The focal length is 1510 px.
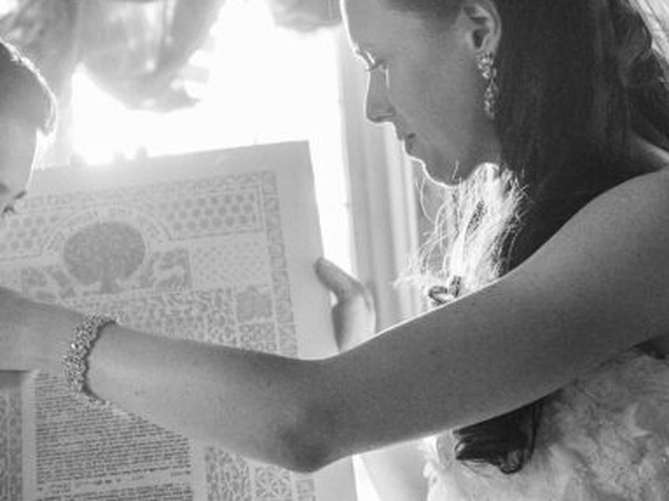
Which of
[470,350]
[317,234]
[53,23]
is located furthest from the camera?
[53,23]

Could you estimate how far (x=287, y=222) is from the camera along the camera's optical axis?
6.17 feet

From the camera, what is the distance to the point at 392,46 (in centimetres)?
177

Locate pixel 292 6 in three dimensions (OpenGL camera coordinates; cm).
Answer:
(-14, 81, -502)

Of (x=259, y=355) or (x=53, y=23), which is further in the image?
(x=53, y=23)

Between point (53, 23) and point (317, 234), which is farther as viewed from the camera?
point (53, 23)

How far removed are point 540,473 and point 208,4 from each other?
344 centimetres

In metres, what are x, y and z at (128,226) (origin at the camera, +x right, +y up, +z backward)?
(-0.26, 0.03, -1.88)

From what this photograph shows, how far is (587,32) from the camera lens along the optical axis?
1787 mm

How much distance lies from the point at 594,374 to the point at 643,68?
406mm

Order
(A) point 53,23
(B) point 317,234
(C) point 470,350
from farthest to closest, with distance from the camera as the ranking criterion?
(A) point 53,23
(B) point 317,234
(C) point 470,350

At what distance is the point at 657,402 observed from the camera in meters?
1.68

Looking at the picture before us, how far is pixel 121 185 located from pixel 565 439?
2.05ft

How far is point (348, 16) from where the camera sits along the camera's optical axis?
1.80m

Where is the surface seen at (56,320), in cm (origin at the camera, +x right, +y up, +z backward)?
(-30, -8, -161)

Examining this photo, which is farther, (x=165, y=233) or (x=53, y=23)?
(x=53, y=23)

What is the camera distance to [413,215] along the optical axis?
16.8ft

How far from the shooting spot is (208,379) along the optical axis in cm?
155

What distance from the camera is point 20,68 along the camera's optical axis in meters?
1.74

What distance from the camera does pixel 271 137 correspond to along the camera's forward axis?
5.15 meters

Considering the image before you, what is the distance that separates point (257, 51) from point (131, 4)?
19.8 inches

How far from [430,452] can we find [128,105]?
3283 mm

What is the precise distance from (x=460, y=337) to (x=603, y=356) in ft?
0.56
